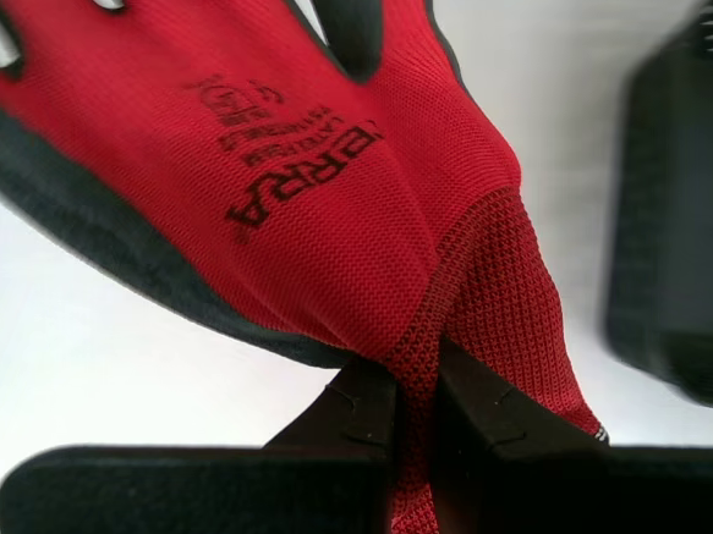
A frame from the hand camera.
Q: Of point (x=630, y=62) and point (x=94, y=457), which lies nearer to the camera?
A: point (x=94, y=457)
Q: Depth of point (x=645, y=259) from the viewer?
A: ~0.248 m
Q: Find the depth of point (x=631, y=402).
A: ~0.267 m
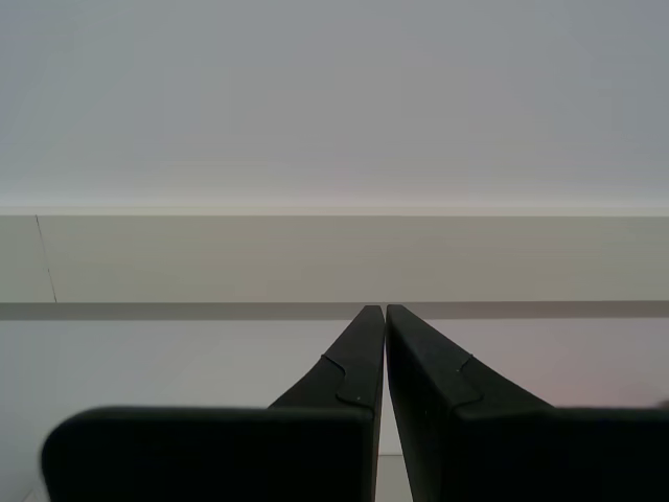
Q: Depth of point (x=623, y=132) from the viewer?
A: ~0.493 m
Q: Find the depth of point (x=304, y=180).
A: ~0.505 m
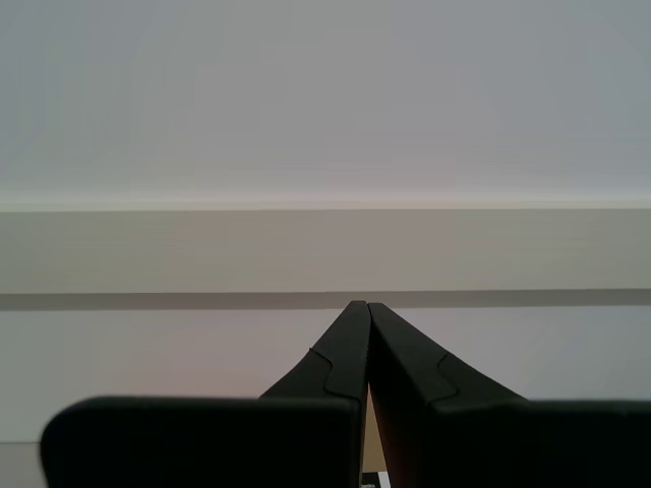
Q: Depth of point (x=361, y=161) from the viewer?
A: ~0.278 m
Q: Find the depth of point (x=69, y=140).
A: ~0.270 m
